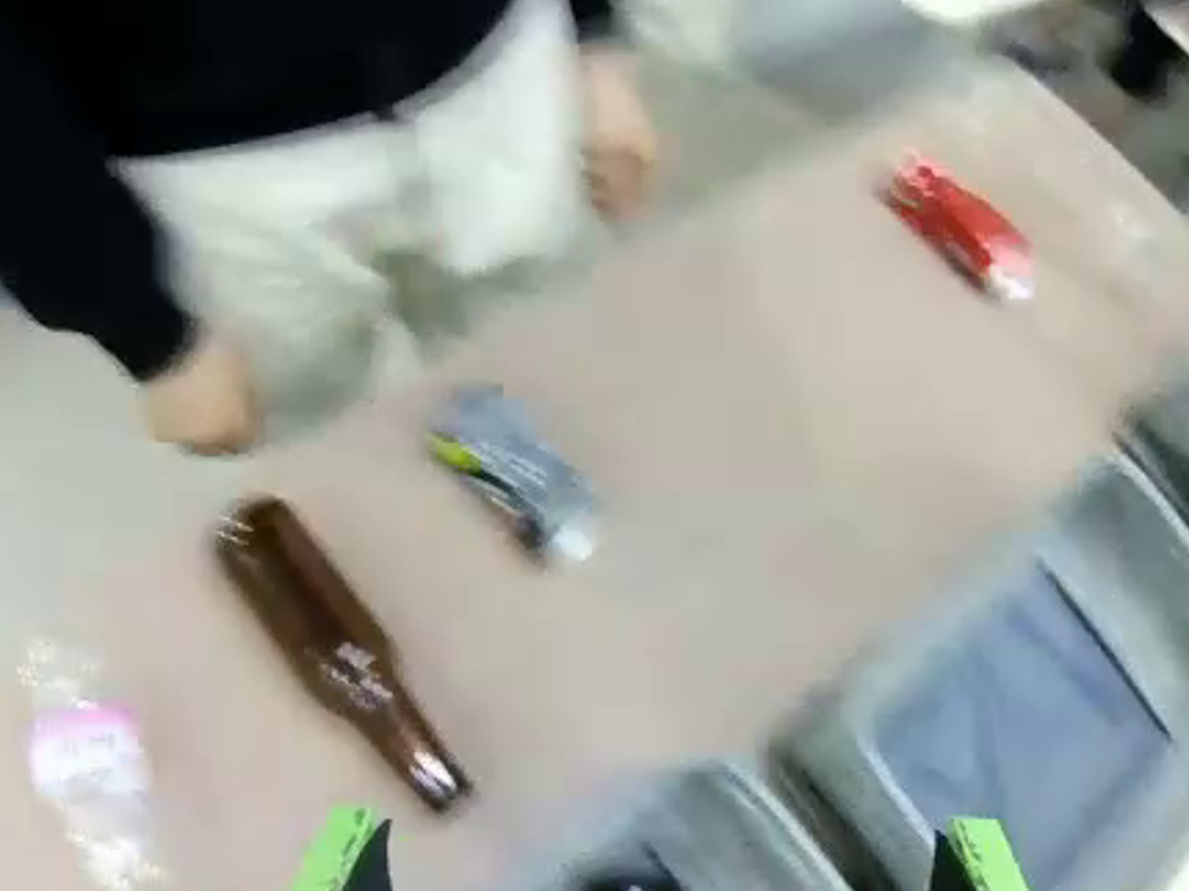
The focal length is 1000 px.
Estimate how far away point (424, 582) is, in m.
0.572
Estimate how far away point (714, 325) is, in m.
0.671
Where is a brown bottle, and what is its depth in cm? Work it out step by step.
Location: (300, 596)
Edges: (232, 509), (451, 801)
Span in the image = sqrt((451 - 232)**2 + (801 - 509)**2) = 365 px
True span ~ 19.6 cm
Distance = focal length * true span / span in the image = 1000 * 19.6 / 365 = 53.7 cm
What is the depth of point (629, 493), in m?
0.613
